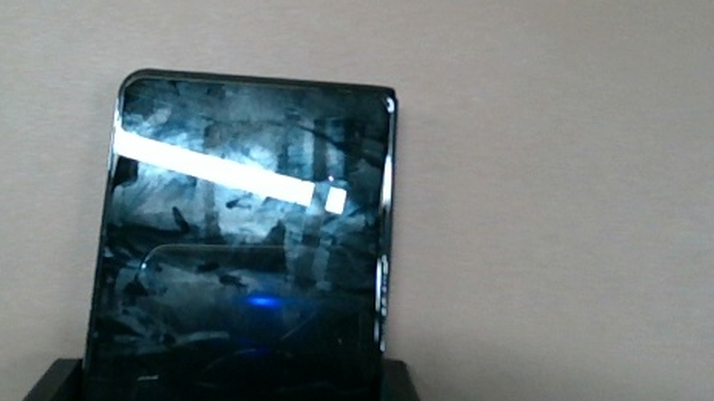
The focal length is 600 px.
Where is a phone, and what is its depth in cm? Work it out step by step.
Location: (235, 341)
Opposite edges: (97, 280), (385, 300)
Size in the image = sqrt((385 - 97)^2 + (300 - 280)^2) = 289 px
Physical size: about 7.0 cm
Distance = focal length * physical size / size in the image = 600 * 7.0 / 289 = 14.5 cm
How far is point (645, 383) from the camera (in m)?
0.152
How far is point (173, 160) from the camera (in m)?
0.150
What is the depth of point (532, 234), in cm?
15.9
